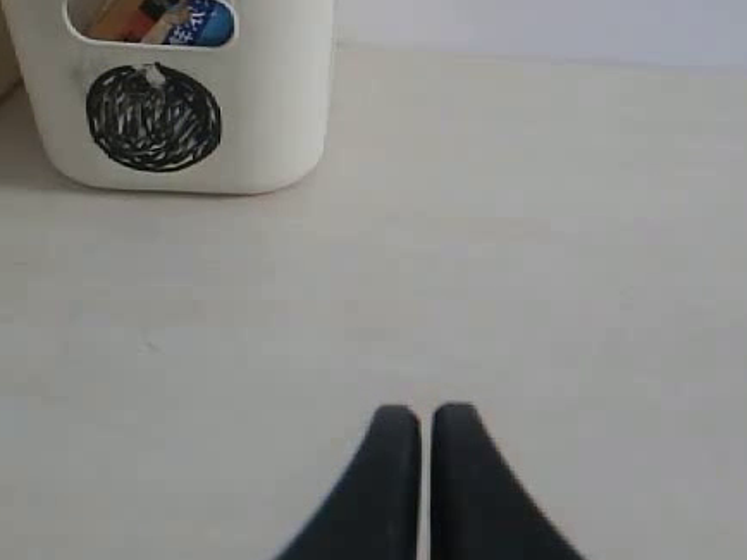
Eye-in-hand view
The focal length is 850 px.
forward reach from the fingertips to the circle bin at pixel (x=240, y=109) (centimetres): 33
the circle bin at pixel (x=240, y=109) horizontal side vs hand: left
